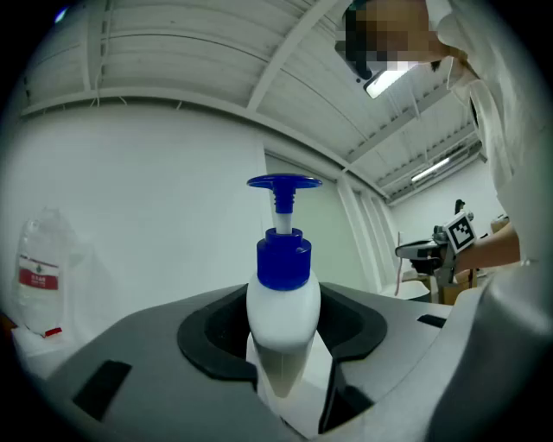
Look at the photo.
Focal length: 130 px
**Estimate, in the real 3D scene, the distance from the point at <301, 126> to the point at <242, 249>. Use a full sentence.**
distance from the point at <301, 126> to the point at <242, 249> is roughly 1.749 meters

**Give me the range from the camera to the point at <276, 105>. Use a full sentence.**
Measured from the camera, the point at <276, 105> is 1.241 meters away.

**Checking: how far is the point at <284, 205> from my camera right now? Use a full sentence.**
Seen from the camera, the point at <284, 205> lies at a depth of 0.068 meters.

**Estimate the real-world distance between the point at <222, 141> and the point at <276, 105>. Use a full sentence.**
As the crow flies, the point at <222, 141> to the point at <276, 105> is 0.822 meters.

